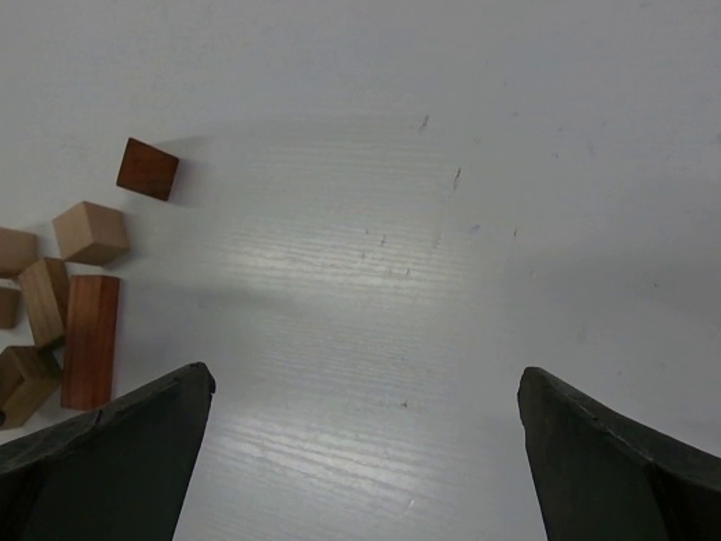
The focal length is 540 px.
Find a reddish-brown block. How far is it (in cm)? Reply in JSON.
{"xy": [148, 169], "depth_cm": 33.6}
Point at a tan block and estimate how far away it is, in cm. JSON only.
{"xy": [2, 251], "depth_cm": 37.1}
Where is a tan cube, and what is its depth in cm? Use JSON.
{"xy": [90, 231], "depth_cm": 33.6}
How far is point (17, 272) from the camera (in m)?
0.384
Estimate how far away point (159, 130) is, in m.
0.359
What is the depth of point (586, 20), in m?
0.265
